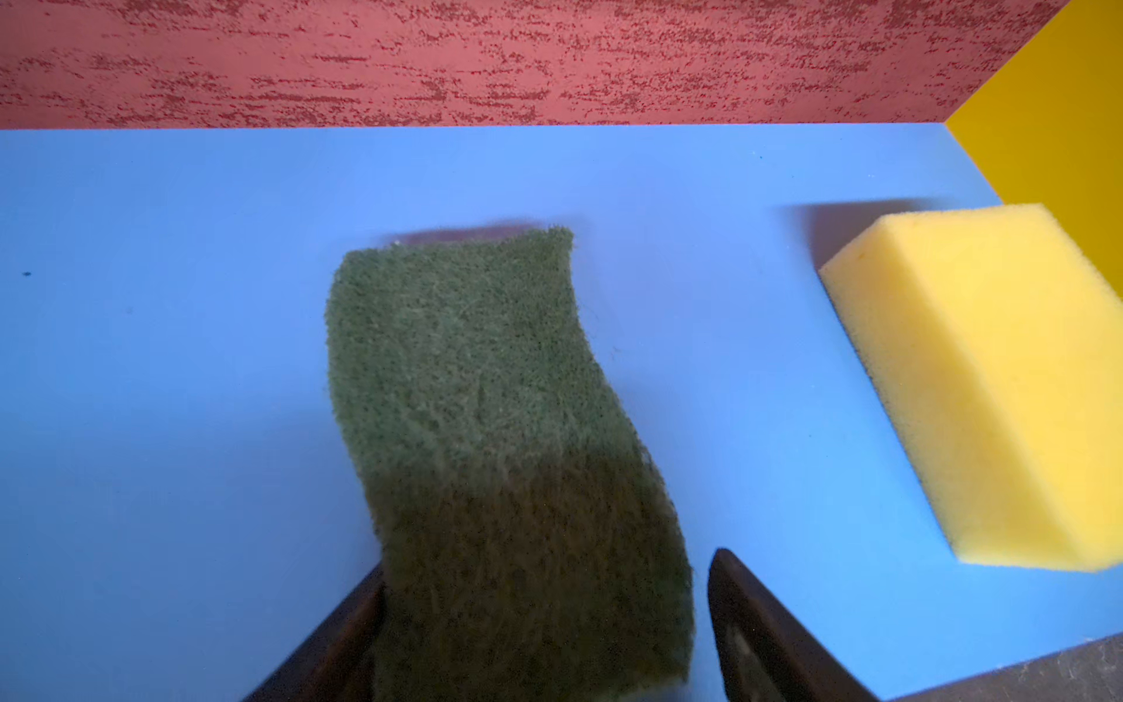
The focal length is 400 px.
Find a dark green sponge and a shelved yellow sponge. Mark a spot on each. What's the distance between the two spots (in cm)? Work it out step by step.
Dark green sponge: pixel (486, 395), depth ≈ 10.0 cm
Shelved yellow sponge: pixel (984, 389), depth ≈ 10.9 cm
Offset in the image plane ≈ 13.5 cm
Depth offset = 10.9 - 10.0 = 0.9 cm
Distance = √(offset in the image plane² + depth offset²) = √(13.5² + 0.9²) = 13.5 cm
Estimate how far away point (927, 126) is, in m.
0.202
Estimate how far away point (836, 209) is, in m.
0.170
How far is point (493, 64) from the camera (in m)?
0.308
